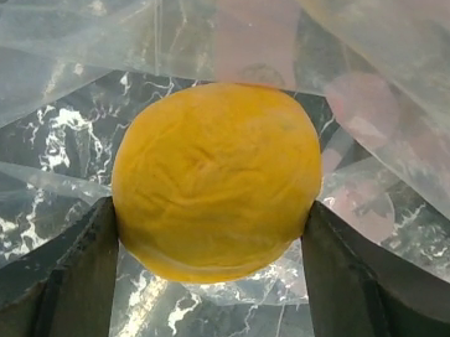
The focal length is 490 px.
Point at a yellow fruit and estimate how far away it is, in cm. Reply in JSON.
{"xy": [218, 166], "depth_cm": 12.3}
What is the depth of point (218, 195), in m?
0.123
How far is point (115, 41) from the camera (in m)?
0.303
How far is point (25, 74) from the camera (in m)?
0.342
